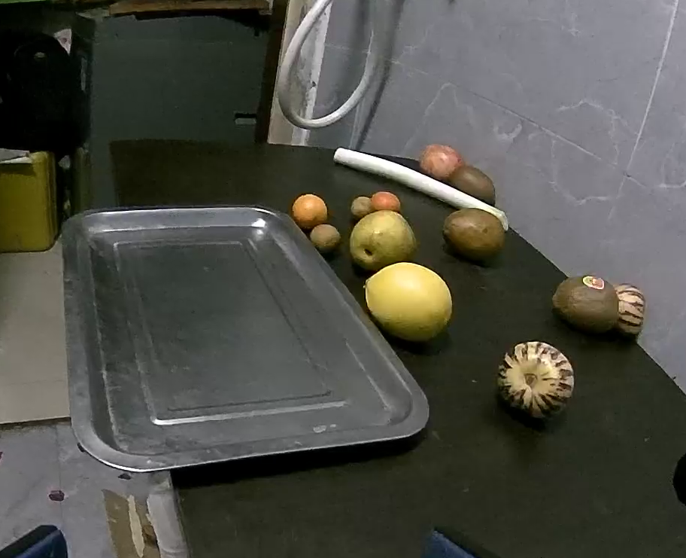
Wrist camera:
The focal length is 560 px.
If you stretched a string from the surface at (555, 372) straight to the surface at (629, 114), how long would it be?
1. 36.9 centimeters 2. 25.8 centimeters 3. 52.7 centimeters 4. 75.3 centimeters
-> 1
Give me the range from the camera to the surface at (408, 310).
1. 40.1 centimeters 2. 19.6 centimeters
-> 1
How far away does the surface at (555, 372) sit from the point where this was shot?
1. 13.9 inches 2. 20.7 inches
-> 1
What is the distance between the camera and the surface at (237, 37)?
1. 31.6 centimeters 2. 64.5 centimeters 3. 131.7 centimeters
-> 3
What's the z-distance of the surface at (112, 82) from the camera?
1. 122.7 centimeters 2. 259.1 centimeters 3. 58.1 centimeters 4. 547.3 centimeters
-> 1
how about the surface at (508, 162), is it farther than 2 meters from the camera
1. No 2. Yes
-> 1
